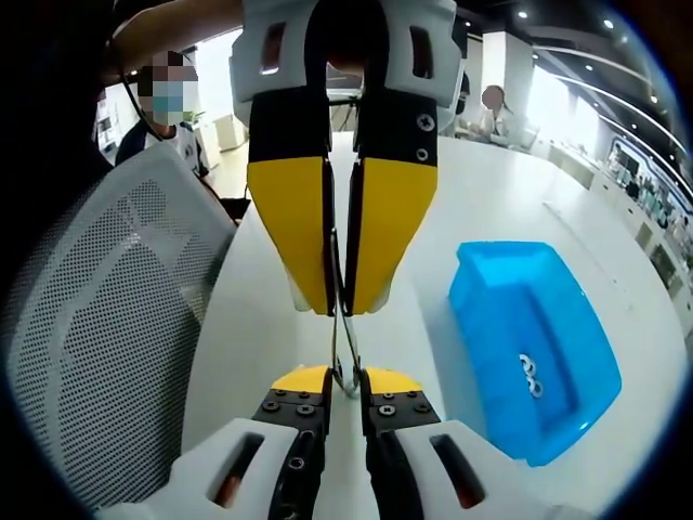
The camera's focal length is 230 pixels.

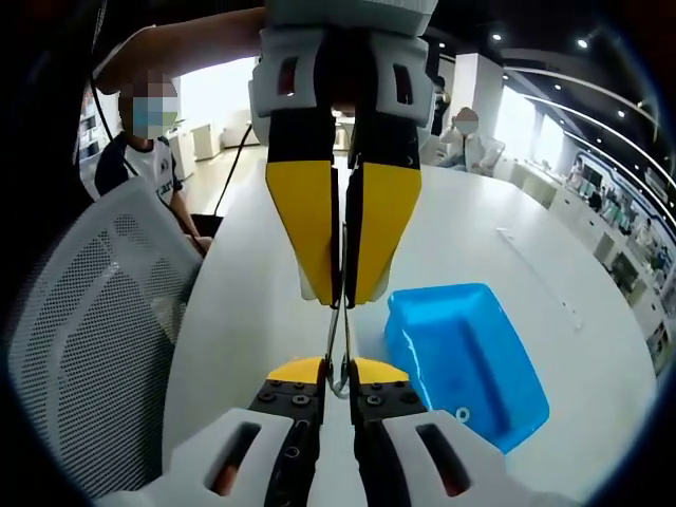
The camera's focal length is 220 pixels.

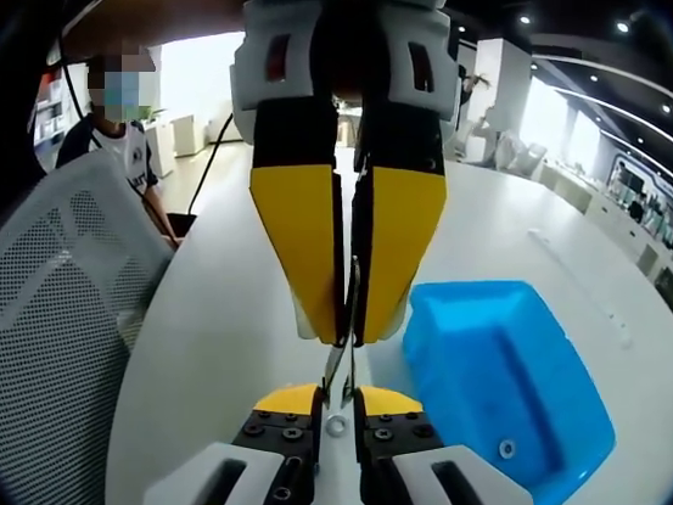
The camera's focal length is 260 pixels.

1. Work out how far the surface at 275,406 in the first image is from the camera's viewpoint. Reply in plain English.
Roughly 6.5 centimetres.
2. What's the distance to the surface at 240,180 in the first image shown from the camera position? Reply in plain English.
I'd estimate 215.5 centimetres.
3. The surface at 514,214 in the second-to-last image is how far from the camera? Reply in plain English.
Somewhere near 51.9 centimetres.
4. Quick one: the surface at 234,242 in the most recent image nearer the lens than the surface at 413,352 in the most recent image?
No
